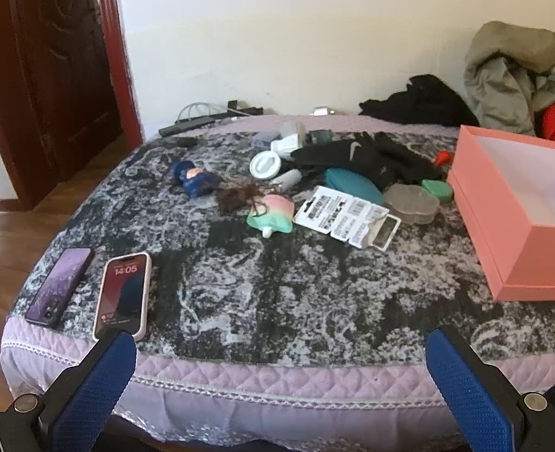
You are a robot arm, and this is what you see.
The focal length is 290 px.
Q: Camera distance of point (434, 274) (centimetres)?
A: 41.3 cm or so.
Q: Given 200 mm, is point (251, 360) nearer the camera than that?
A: No
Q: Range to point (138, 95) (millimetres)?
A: About 1061 mm from the camera.
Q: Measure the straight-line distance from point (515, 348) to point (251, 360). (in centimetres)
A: Best guess: 34.7 cm.
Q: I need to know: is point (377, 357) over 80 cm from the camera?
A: No
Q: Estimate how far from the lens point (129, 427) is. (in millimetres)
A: Approximately 390 mm.
